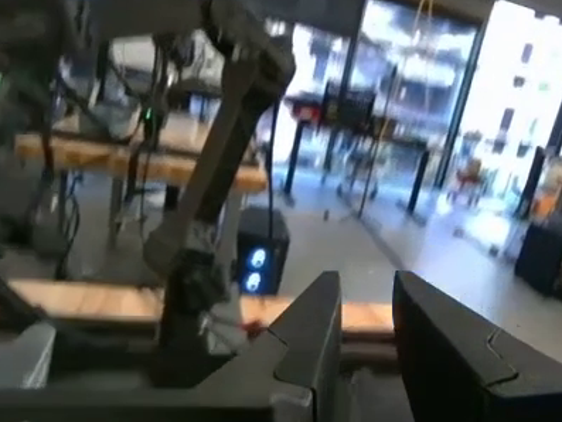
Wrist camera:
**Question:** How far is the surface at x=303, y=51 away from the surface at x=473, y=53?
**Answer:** I get 1.68 meters.

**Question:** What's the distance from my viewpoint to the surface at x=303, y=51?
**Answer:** That's 4.38 meters.

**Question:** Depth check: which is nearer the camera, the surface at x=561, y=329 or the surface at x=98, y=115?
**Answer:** Closer: the surface at x=98, y=115

